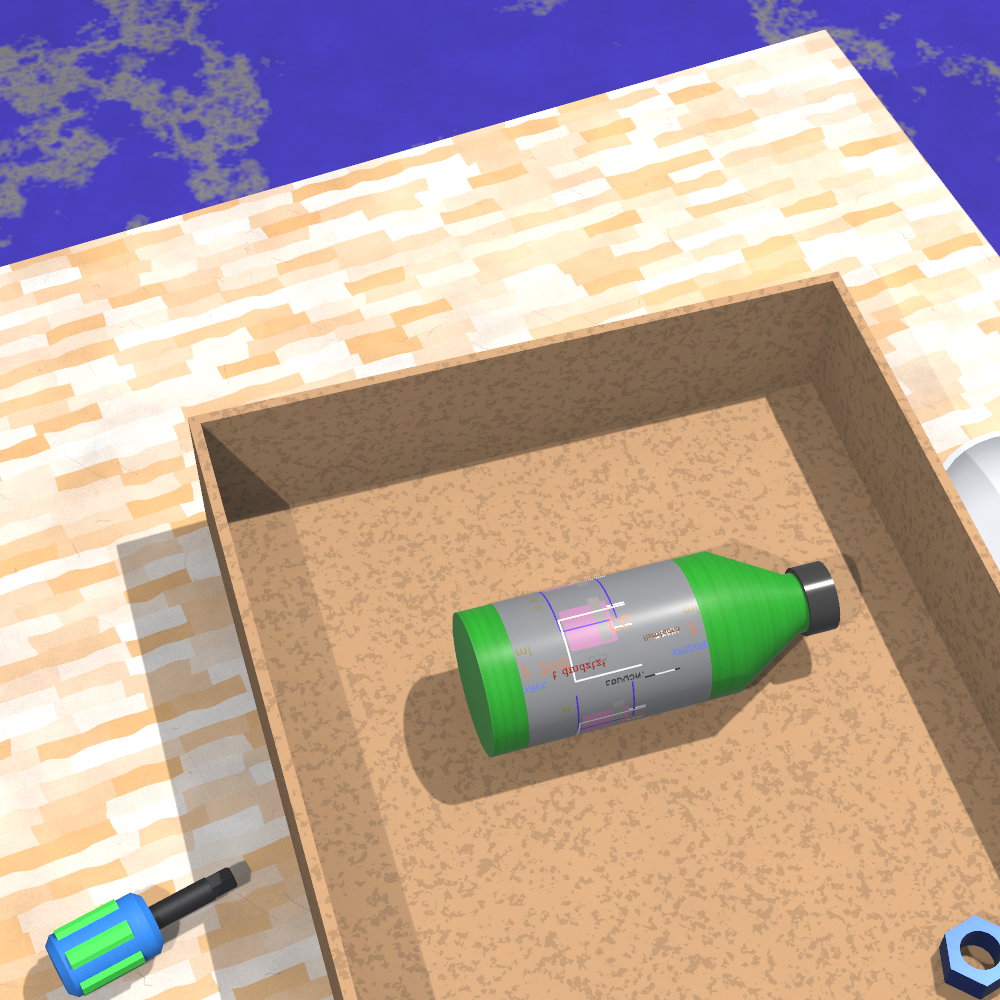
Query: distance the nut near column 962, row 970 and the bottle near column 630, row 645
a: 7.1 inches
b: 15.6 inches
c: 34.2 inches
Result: a
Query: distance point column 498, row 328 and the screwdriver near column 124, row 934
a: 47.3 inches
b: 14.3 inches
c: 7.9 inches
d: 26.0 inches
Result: b
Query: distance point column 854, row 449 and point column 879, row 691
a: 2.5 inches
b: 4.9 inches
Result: b
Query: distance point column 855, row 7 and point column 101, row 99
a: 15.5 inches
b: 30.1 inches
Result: b
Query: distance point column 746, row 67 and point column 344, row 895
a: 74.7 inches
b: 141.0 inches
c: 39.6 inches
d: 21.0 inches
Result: d
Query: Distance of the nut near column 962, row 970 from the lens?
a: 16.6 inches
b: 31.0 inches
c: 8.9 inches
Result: b
